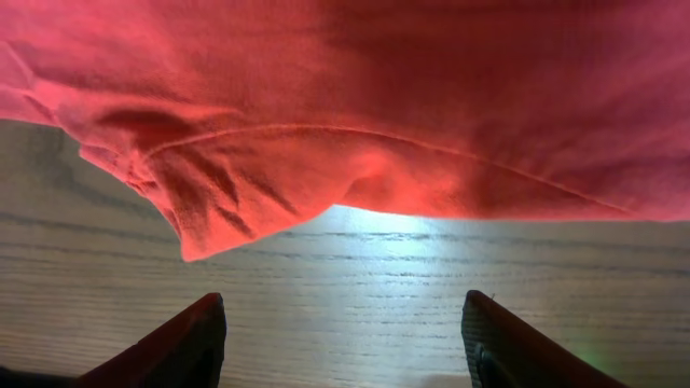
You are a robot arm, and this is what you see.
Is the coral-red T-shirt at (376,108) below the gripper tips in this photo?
No.
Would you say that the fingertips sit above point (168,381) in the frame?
Yes.
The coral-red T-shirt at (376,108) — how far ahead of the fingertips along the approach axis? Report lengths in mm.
35 millimeters forward.
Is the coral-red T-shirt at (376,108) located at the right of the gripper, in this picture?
Yes
